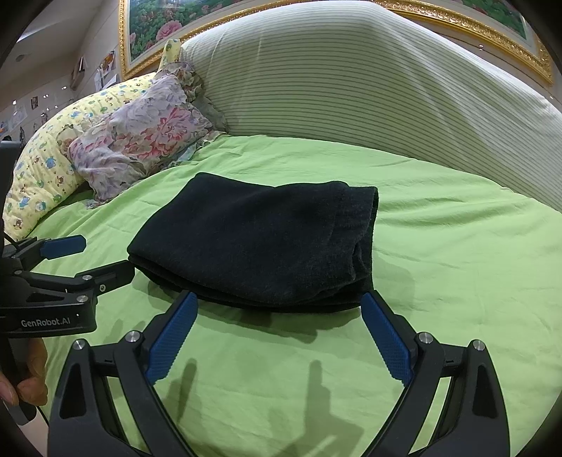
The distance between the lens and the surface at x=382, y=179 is 32.1 cm.
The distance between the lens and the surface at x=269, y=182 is 36.1 cm.
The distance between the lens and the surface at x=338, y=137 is 41.7 cm.
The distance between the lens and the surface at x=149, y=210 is 34.7 cm.
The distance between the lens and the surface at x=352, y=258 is 14.7 cm.
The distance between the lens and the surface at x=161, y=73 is 43.5 cm.
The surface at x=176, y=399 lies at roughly 12.6 cm from the camera.
